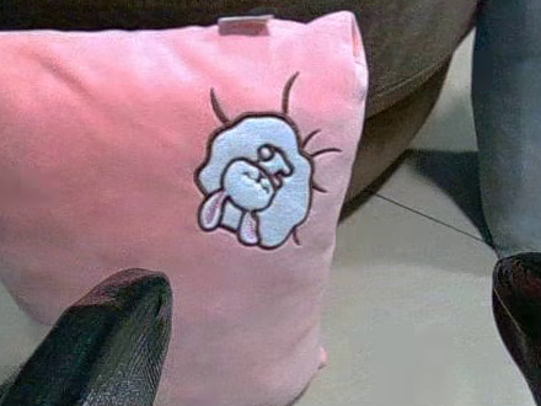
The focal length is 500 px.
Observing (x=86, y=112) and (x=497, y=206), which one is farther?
(x=497, y=206)

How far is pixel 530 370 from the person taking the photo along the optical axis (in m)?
0.09

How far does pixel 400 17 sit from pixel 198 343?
0.29 m

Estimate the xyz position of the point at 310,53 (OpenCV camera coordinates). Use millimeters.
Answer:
(22, -84, 284)

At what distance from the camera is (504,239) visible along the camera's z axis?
591 mm

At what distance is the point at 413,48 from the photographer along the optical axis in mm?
435

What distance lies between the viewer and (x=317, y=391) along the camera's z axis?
1.624 ft

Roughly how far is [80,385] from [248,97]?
21.6 cm

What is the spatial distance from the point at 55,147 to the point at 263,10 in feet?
0.53

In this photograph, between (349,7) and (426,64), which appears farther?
(426,64)

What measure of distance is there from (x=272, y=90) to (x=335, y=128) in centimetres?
4.5

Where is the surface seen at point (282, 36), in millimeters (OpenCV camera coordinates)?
(6, -93, 282)

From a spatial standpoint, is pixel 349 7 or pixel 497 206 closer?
pixel 349 7

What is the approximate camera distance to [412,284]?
580mm

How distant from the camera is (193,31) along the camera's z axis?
277 millimetres

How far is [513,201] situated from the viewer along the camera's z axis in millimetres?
556

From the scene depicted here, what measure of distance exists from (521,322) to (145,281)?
7.1cm

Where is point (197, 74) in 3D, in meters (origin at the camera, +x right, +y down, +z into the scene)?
(-0.038, -0.066, 0.262)

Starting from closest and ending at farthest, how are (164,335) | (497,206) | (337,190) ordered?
(164,335)
(337,190)
(497,206)

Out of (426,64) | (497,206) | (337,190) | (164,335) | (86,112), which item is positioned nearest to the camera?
(164,335)

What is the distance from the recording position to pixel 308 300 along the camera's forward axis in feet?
1.22

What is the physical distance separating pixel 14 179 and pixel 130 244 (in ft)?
0.22

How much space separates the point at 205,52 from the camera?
267mm
